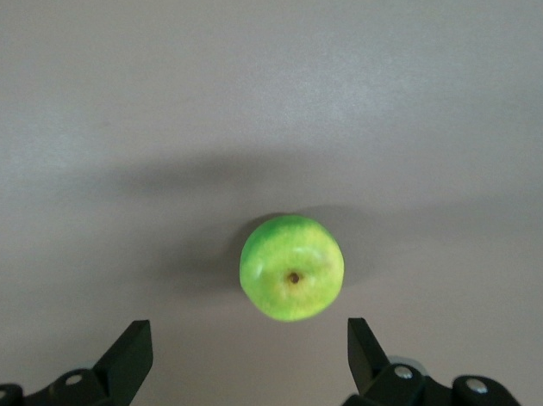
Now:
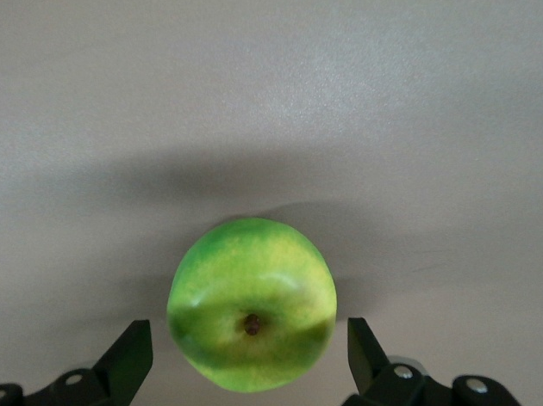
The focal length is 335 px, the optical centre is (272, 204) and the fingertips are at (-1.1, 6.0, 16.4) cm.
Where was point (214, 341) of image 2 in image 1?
[271, 287]
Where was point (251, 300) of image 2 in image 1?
[295, 263]
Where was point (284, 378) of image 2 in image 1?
[313, 310]
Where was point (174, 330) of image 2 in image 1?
[247, 282]
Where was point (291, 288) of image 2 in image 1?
[318, 257]
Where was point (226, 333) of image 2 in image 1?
[279, 282]
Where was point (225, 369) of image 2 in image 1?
[278, 304]
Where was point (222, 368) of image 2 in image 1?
[276, 303]
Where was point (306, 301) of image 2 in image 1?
[327, 264]
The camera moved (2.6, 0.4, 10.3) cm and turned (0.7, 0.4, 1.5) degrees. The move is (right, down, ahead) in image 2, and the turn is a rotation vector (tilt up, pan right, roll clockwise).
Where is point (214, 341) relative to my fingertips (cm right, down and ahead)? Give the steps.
In image 1: (271, 287)
Lens distortion: small
Without the rotation = (271, 287) rotated by (-0.7, -0.4, -1.5) degrees = (271, 291)
Disparity in x = 271 − 214 = 57 px
Pixels from centre = 271 − 272 = -1 px
Depth = (focal length × move right − pixels from centre × move ahead) / disparity = (335 × 2.6 − (-1) × 10.3) / 57 = (871 − (-10.3)) / 57 = 881.3 / 57 = 15.5 cm
Right of the camera = (x − centre x) × depth / focal length = (214 − 272) × 15.5 / 335 = -2.7 cm
Down from the camera = (y − centre y) × depth / focal length = (341 − 204) × 15.5 / 335 = 6.3 cm
From the fingertips = (right, down, depth) − fingertips = (-2.7, 6.3, 15.5) − (-1.1, 6.0, 16.4) = (-1.6, 0.3, -0.9) cm
Between the fingers? yes
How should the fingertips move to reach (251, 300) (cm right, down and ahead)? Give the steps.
In image 1: (295, 263)
Lens distortion: small
Without the rotation = (295, 263) rotated by (-0.7, -0.4, -1.5) degrees = (294, 267)
Disparity in x = 294 − 251 = 43 px
Pixels from centre = 294 − 272 = 22 px
Depth = (focal length × move right − pixels from centre × move ahead) / disparity = (335 × 2.6 − 22 × 10.3) / 43 = (871 − 226.6) / 43 = 644.4 / 43 = 15.0 cm
Right of the camera = (x − centre x) × depth / focal length = (251 − 272) × 15.0 / 335 = -0.9 cm
Down from the camera = (y − centre y) × depth / focal length = (300 − 204) × 15.0 / 335 = 4.3 cm
From the fingertips = (right, down, depth) − fingertips = (-0.9, 4.3, 15.0) − (-1.1, 6.0, 16.4) = (0.2, -1.7, -1.4) cm
Between the fingers? maybe
